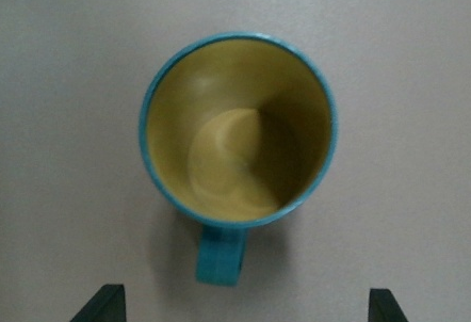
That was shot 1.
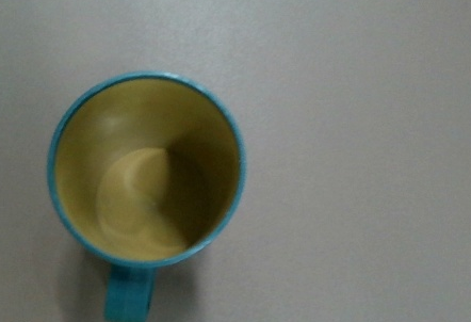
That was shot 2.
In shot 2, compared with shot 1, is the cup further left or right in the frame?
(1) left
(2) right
1
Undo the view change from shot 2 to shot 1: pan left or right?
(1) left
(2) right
2
